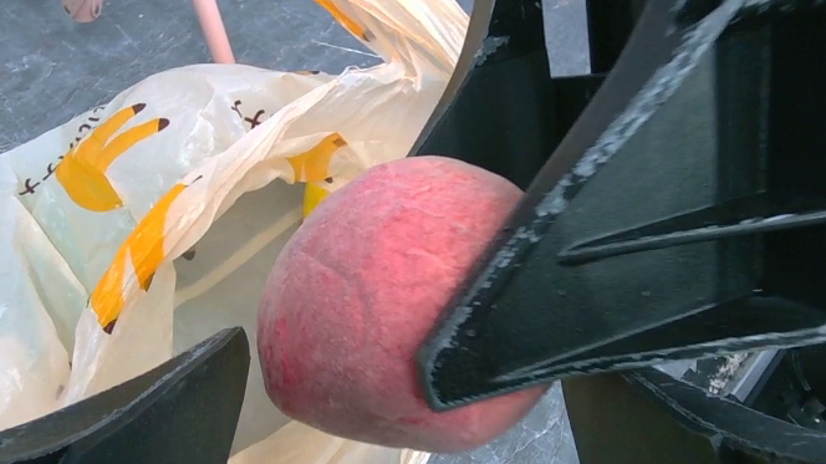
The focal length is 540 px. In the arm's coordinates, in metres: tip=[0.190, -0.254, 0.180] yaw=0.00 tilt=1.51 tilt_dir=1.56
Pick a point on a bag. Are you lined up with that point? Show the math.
Bag: pixel (85, 246)
Spot straight below the gripper: (403, 341)
Gap right in the picture ≈ -0.120 m
Gap up in the picture ≈ 0.073 m
Picture right, in the arm's axes = (cos(yaw), sin(yaw)) = (cos(0.00), sin(0.00)) = (1.000, 0.000)
Picture up, in the arm's axes = (-sin(yaw), cos(yaw)) = (0.000, 1.000)
Move = gap right × picture right + gap up × picture up = -0.120 × (1.000, 0.000) + 0.073 × (0.000, 1.000) = (-0.120, 0.073) m
Goal = tip + move = (0.190, -0.254) + (-0.120, 0.073) = (0.070, -0.181) m
Distance to move = √((-0.120)² + 0.073²) = 0.140 m
Lined up (within 0.02 m)? 0.140 ≥ 0.02, so no
